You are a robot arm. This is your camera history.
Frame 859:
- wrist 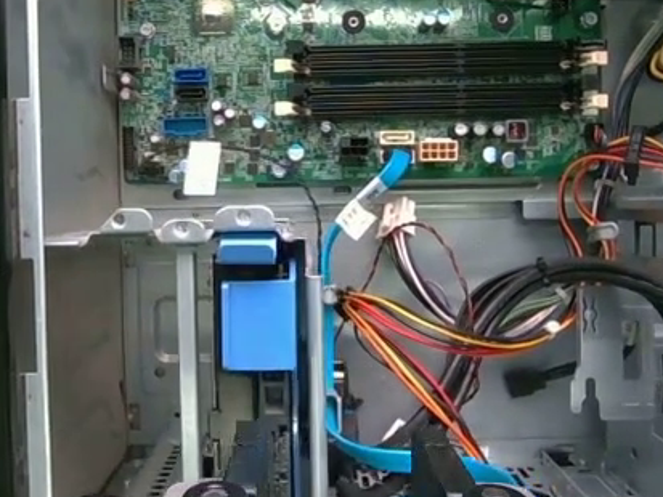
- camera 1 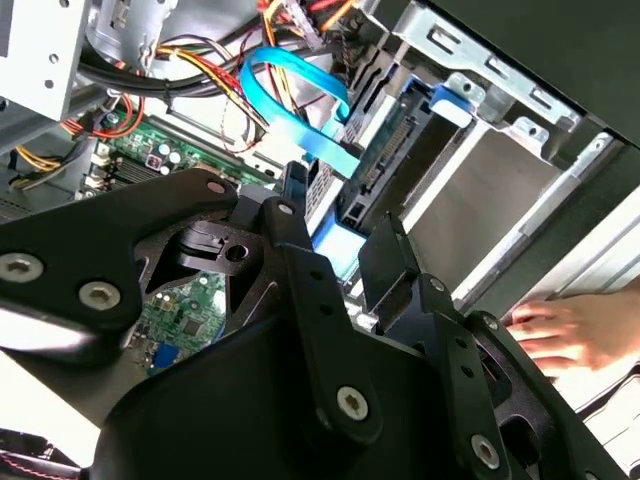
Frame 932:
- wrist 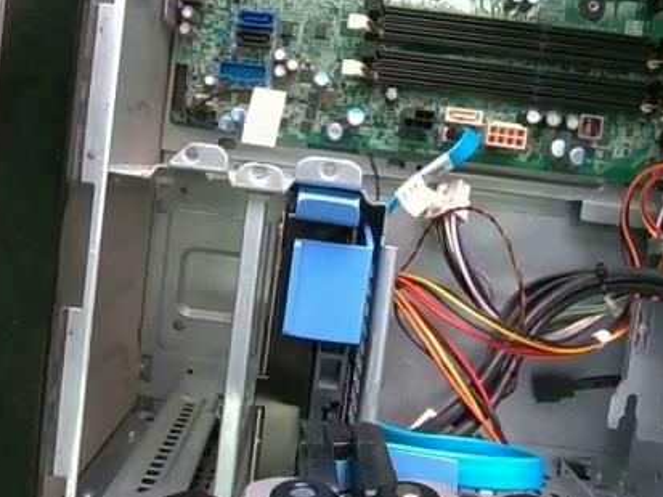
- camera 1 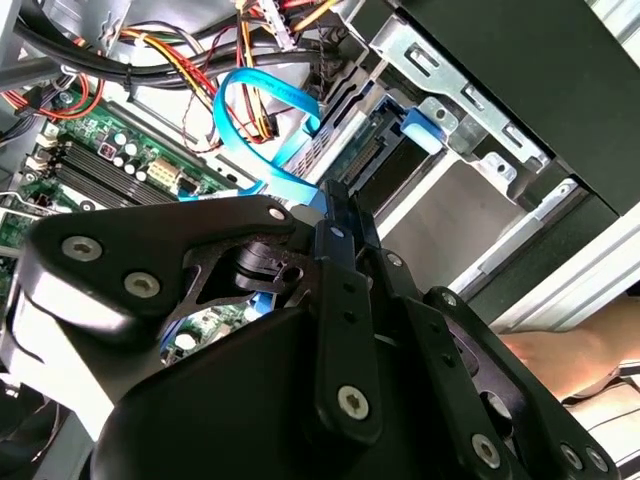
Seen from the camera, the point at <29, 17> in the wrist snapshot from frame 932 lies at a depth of 14 cm.
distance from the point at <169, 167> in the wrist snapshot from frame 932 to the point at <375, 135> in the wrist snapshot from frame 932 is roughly 16 cm
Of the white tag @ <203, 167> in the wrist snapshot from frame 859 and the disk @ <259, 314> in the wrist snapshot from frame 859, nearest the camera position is the disk.
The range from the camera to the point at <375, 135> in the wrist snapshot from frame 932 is 31 cm.
